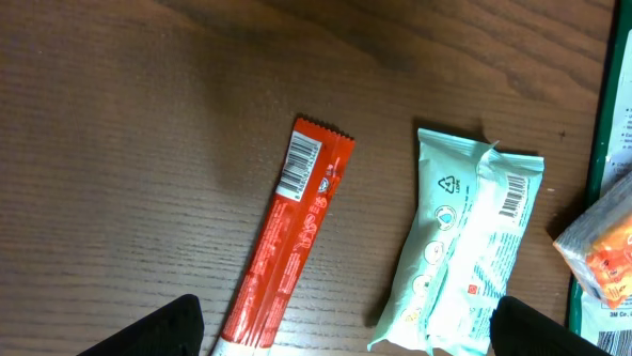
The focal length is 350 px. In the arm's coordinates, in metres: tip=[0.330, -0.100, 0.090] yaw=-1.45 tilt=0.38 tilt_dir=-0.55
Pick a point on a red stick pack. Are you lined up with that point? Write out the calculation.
Red stick pack: pixel (318, 153)
Spot straight below the gripper: (300, 229)
Offset right in the picture ≈ 0.011 m
Offset up in the picture ≈ 0.040 m
Picture right, in the arm's axes = (cos(yaw), sin(yaw)) = (cos(-1.45), sin(-1.45)) = (0.121, -0.993)
Picture up, in the arm's axes = (-sin(yaw), cos(yaw)) = (0.993, 0.121)
Move = offset right * picture right + offset up * picture up = 0.011 * (0.121, -0.993) + 0.040 * (0.993, 0.121) = (0.041, -0.006) m
New position = tip + move = (0.330, -0.100) + (0.041, -0.006) = (0.371, -0.106) m
Length of the move = sqrt(0.041^2 + (-0.006)^2) = 0.041 m
Lined up (within 0.02 m)? 0.041 >= 0.02, so no
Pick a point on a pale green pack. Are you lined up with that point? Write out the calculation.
Pale green pack: pixel (480, 183)
Spot straight below the gripper: (300, 229)
Offset right in the picture ≈ 0.094 m
Offset up in the picture ≈ 0.025 m
Picture right, in the arm's axes = (cos(yaw), sin(yaw)) = (cos(-1.45), sin(-1.45)) = (0.121, -0.993)
Picture up, in the arm's axes = (-sin(yaw), cos(yaw)) = (0.993, 0.121)
Move = offset right * picture right + offset up * picture up = 0.094 * (0.121, -0.993) + 0.025 * (0.993, 0.121) = (0.036, -0.090) m
New position = tip + move = (0.330, -0.100) + (0.036, -0.090) = (0.366, -0.190) m
Length of the move = sqrt(0.036^2 + (-0.090)^2) = 0.097 m
Lined up (within 0.02 m)? 0.097 >= 0.02, so no
